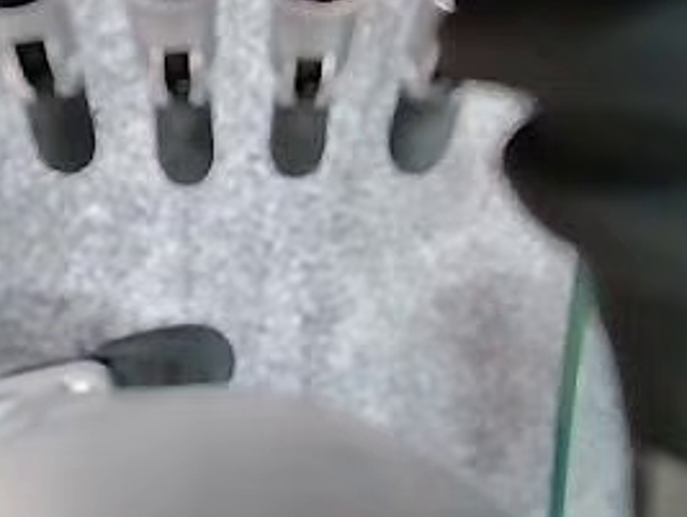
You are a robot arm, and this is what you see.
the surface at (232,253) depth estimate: 66 cm
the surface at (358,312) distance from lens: 69 cm
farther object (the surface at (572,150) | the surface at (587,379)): The surface at (587,379)
